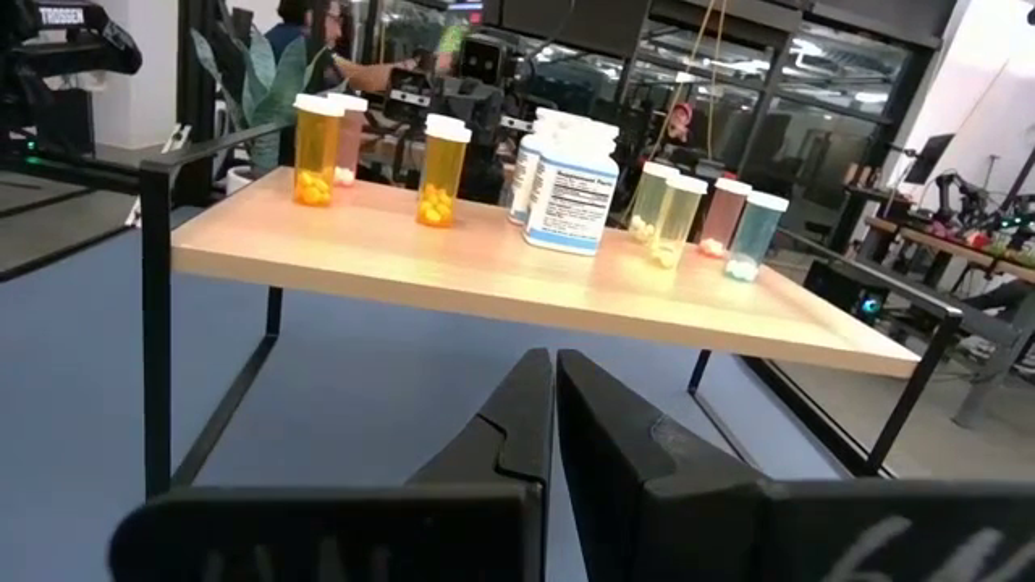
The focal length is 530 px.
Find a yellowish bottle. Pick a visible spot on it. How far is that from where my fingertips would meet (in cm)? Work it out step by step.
Where the fingertips would meet: pixel (561, 378), depth ~ 10.9 cm
Yellowish bottle: pixel (321, 113), depth ~ 29.9 cm
Ahead = object depth - fingertip depth = 29.9 - 10.9 = 19.0 cm
Right of the fingertips ~ -11.8 cm
Down from the fingertips ~ -11.8 cm
Straight-line distance = sqrt(ahead**2 + right**2 + down**2) = sqrt(19.0**2 + (-11.8)**2 + (-11.8)**2) = 25.3 cm
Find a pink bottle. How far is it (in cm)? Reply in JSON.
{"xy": [731, 191], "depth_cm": 40.6}
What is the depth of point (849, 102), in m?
3.708
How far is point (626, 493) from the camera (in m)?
0.064
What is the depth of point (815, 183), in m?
3.929
